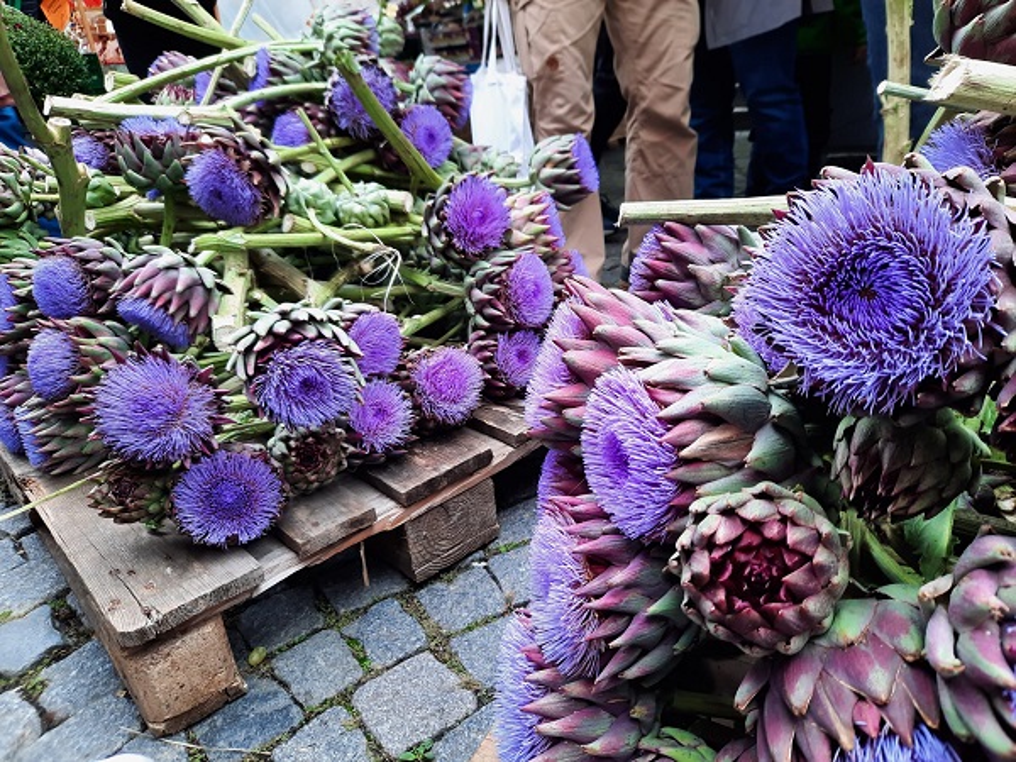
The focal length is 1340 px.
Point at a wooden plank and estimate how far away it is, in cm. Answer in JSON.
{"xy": [432, 466], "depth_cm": 127.5}
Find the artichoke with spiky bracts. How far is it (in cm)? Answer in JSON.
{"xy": [906, 463], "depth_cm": 71.3}
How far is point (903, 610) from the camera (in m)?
0.72
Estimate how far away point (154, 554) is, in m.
1.18
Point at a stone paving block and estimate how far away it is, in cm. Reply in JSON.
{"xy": [353, 583], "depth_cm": 128.9}
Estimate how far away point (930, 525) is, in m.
0.76
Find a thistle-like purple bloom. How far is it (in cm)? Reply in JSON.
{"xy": [871, 290], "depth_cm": 69.7}
